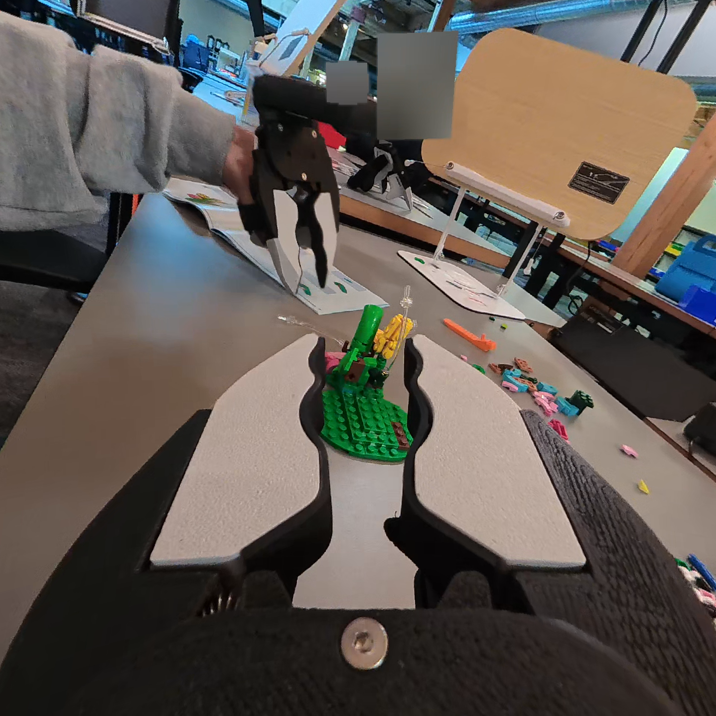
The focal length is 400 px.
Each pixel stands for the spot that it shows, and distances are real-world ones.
The vector from the spot at [274, 465] to the spot at [100, 137] has a length of 39 centimeters.
From where the picture was taken, the spot at [274, 465] is about 8 centimeters away.
Looking at the spot at [152, 438] and the spot at [280, 418], the camera sits closer to the spot at [280, 418].
Between the spot at [292, 332] and the spot at [272, 435], the one lying at greater depth is the spot at [292, 332].
